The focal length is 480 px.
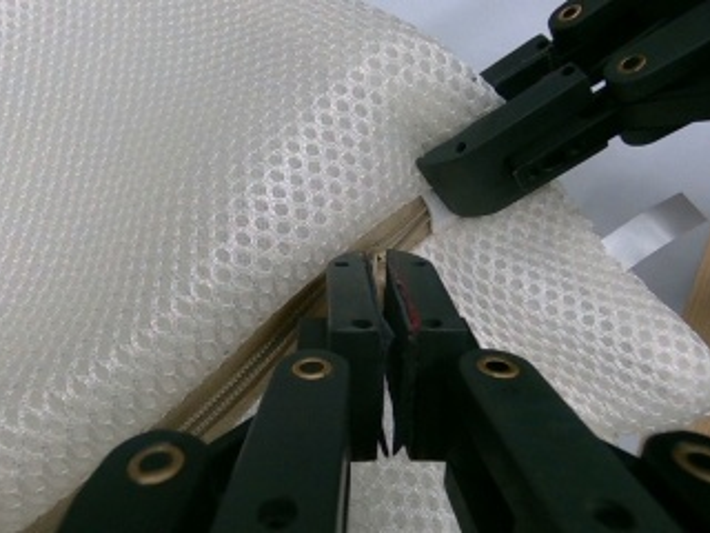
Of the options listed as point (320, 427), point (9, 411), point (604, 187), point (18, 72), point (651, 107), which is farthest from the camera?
point (604, 187)

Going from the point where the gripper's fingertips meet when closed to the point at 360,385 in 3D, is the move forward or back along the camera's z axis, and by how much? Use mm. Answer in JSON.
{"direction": "back", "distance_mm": 37}

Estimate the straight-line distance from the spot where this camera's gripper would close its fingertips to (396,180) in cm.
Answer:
3.0

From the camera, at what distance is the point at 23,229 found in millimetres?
127

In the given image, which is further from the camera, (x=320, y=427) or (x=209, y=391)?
(x=209, y=391)

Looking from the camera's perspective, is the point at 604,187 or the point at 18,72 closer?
the point at 18,72

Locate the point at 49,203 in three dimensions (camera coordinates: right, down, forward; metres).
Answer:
(-0.087, -0.018, 0.132)

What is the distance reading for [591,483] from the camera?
0.162 feet

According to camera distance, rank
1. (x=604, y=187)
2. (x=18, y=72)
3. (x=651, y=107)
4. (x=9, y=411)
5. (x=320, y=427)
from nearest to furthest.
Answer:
(x=320, y=427) < (x=9, y=411) < (x=651, y=107) < (x=18, y=72) < (x=604, y=187)

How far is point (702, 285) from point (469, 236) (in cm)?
15.2

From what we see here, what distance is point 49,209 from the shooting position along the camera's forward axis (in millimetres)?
130

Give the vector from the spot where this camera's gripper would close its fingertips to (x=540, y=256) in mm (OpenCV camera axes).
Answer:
(44, -9, 15)

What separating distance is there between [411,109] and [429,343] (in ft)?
0.239

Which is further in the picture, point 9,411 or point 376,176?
point 376,176

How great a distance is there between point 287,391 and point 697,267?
0.718ft

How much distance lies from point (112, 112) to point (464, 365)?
0.473ft

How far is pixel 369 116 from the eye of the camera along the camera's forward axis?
4.83 inches

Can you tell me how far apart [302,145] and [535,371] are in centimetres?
7.9

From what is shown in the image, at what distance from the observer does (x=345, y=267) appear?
0.095 metres

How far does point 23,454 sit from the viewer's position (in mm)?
83

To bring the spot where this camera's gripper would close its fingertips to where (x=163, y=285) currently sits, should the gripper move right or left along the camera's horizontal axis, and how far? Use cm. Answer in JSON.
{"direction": "left", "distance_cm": 4.2}

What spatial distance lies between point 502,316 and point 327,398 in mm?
69

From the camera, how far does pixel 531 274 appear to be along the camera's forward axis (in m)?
0.122

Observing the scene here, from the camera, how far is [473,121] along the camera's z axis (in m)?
0.125

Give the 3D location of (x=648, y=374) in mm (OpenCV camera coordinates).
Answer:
(65, 24, 110)

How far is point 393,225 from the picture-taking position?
11.2cm

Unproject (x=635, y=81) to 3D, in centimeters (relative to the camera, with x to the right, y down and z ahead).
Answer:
(5.9, -3.9, 10.5)
